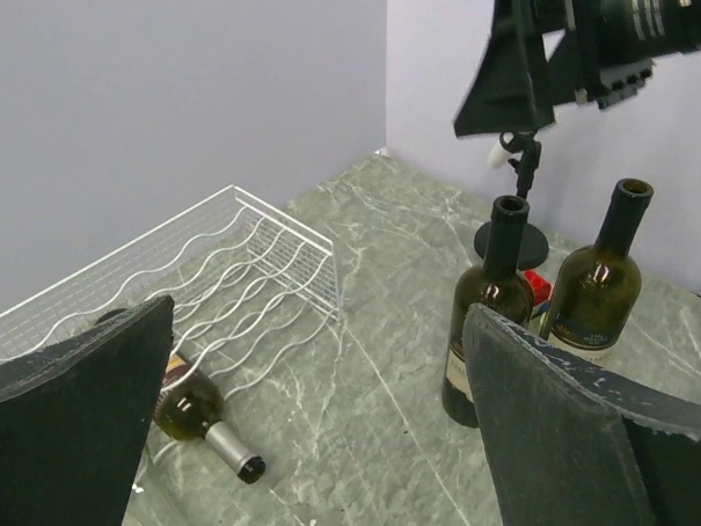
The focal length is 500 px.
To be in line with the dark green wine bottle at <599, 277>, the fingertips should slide 25 cm to the right.
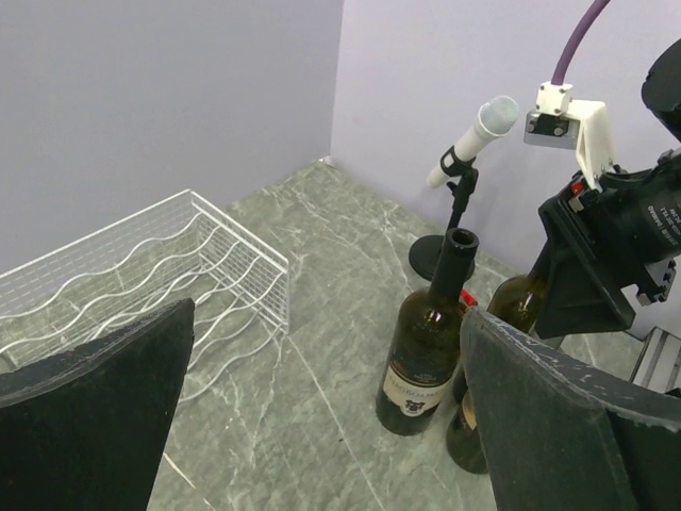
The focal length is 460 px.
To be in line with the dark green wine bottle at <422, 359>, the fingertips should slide 8 cm to the right.
